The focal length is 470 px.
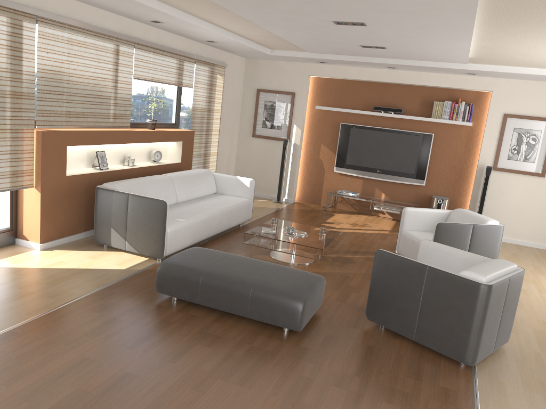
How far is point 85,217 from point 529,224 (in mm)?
6481

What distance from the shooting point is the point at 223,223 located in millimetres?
5955

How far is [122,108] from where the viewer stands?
5731 millimetres

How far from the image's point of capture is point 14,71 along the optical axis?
427 cm

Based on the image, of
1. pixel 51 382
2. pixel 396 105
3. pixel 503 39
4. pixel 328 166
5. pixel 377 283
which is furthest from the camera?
pixel 328 166

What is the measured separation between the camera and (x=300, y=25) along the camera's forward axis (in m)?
4.74

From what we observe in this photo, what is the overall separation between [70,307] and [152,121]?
11.0 ft

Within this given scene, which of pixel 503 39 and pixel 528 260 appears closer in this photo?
pixel 503 39

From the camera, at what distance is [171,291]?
3.86 m

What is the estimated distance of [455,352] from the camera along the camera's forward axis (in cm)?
338

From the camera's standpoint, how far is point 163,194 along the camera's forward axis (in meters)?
5.64

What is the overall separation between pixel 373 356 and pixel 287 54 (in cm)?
545

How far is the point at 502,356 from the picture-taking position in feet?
12.0

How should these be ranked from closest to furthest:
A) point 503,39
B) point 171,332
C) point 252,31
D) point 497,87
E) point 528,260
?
point 171,332, point 503,39, point 252,31, point 528,260, point 497,87

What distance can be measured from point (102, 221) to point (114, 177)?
2.91 ft

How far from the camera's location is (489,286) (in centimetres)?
321

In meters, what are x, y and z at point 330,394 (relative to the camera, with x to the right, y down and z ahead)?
(0.35, 1.16, 2.88)

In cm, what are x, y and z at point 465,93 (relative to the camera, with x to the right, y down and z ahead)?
(313, -180, 768)

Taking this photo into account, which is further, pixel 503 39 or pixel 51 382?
pixel 503 39

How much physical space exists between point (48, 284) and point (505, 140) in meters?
6.65

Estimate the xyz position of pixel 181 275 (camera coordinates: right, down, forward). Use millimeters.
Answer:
(-736, 569, 3808)

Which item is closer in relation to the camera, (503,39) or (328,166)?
(503,39)

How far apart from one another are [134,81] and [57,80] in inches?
63.2
